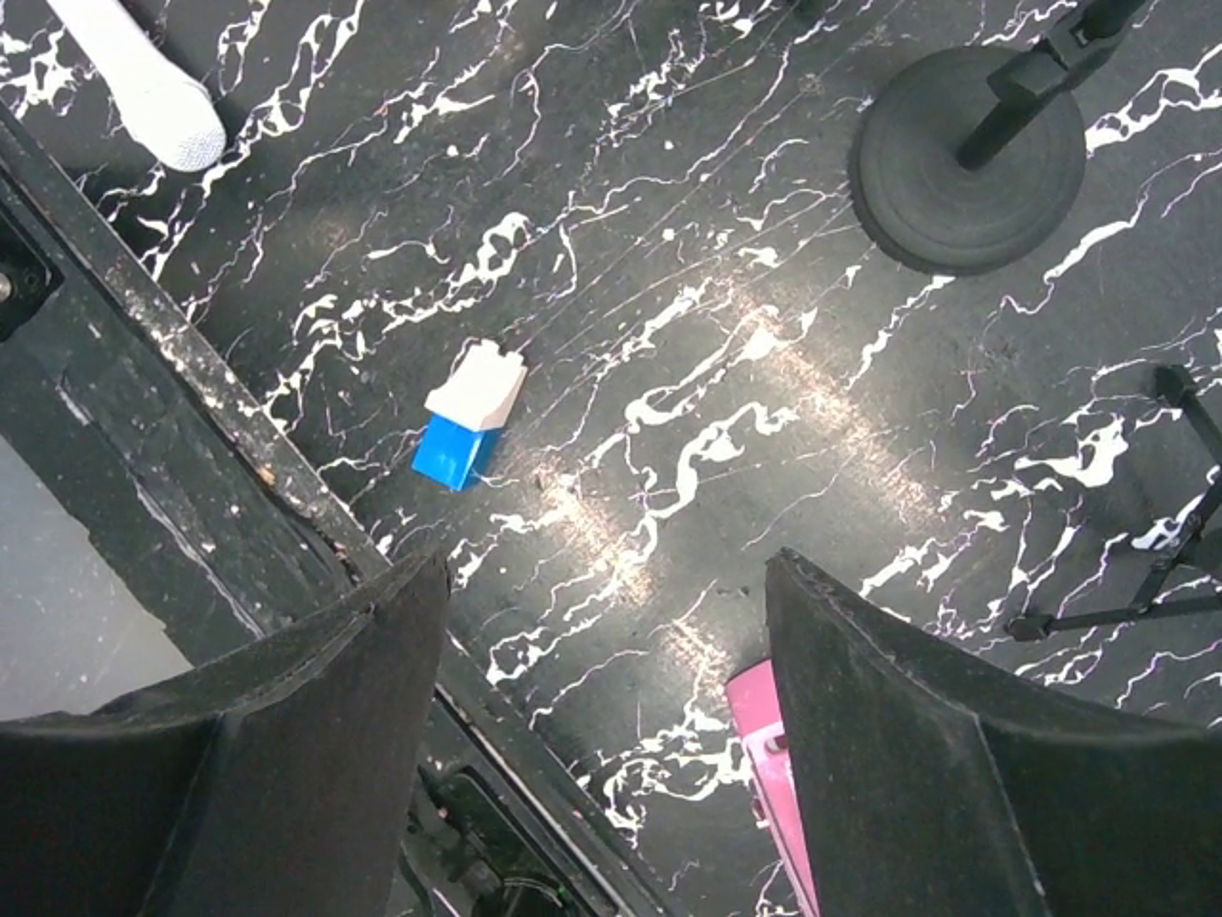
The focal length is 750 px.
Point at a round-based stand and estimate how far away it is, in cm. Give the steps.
Location: (944, 218)
Opposite edges: (879, 99), (1053, 230)
Size in the image = √((1053 - 879)² + (230 - 99)²) = 218 px
Physical size ≈ 11.2 cm
Depth = focal length · physical size / size in the image = 750 · 11.2 / 218 = 38.5 cm
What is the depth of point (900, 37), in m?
0.39
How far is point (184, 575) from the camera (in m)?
0.49
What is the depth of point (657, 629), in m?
0.44
